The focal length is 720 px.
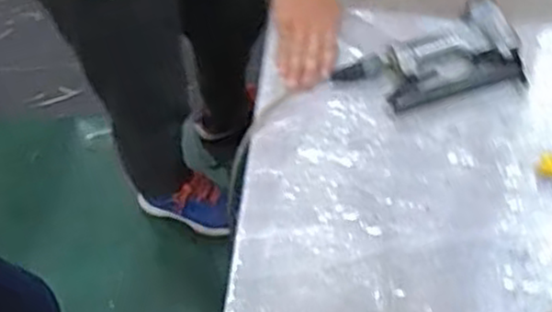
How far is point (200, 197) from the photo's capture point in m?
1.678

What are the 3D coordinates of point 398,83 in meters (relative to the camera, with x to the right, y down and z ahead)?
(0.161, -0.095, 0.941)

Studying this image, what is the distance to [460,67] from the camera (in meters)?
0.943

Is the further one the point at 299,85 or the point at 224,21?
the point at 224,21

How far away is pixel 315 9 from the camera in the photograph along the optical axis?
968 millimetres

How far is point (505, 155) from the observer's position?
87.7 cm

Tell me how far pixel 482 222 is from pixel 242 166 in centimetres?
30.4

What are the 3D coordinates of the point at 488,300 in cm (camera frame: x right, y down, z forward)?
(22.4, 15.2, 75.9)

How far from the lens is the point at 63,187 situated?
1.813 metres

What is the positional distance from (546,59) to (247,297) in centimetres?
51.3

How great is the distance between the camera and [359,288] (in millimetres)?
792

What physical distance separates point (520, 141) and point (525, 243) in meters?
0.145

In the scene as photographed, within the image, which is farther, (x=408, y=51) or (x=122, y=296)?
(x=122, y=296)

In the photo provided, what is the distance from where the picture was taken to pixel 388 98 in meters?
0.934

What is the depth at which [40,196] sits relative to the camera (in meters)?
1.820

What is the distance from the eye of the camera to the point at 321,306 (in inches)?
30.84

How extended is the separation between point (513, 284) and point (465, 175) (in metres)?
0.155

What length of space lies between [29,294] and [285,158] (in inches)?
21.83

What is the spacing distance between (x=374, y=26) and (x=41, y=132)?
1196 mm

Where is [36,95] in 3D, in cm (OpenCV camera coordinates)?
(-65.7, -16.8, 201.2)

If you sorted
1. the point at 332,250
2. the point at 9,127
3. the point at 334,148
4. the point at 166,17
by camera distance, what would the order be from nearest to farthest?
the point at 332,250 → the point at 334,148 → the point at 166,17 → the point at 9,127

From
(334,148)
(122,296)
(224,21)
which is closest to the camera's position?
(334,148)

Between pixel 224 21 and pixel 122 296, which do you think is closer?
pixel 224 21
